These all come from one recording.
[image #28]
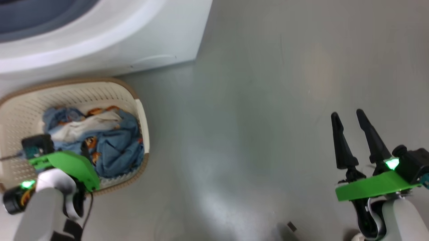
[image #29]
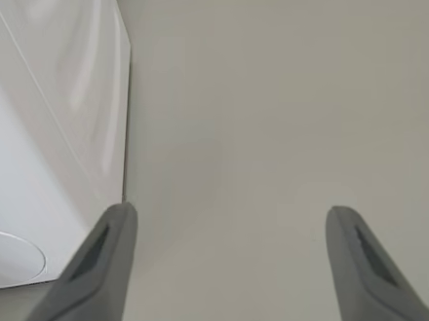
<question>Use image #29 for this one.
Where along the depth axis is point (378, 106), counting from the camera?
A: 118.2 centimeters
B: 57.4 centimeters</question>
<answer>B: 57.4 centimeters</answer>
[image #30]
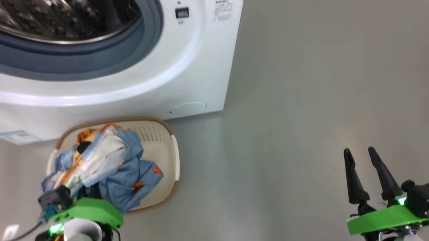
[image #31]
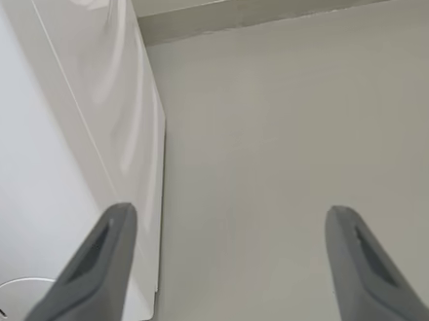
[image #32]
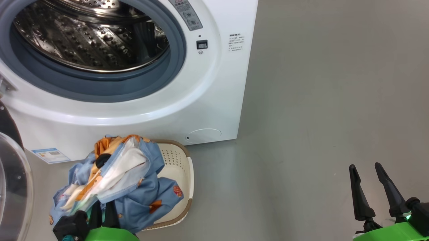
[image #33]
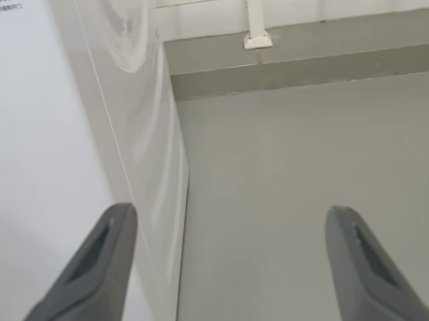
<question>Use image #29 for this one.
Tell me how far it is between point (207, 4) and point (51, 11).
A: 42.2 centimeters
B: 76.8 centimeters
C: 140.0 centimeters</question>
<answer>A: 42.2 centimeters</answer>
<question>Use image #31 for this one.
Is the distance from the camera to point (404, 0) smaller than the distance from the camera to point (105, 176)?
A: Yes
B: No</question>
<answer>B: No</answer>
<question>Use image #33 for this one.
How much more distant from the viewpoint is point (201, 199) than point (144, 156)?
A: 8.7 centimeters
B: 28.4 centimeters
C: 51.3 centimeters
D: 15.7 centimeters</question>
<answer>B: 28.4 centimeters</answer>
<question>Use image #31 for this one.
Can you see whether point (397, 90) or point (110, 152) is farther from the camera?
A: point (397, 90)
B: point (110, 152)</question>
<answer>A: point (397, 90)</answer>
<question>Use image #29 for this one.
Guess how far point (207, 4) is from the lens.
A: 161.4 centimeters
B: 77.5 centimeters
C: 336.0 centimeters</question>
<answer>B: 77.5 centimeters</answer>
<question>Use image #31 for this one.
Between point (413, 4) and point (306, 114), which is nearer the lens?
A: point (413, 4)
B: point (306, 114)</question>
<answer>B: point (306, 114)</answer>
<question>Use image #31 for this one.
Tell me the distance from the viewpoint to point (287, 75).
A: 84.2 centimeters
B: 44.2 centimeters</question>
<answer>A: 84.2 centimeters</answer>
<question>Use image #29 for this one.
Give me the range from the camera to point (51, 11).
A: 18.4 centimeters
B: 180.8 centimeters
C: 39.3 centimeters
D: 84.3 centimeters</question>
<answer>C: 39.3 centimeters</answer>
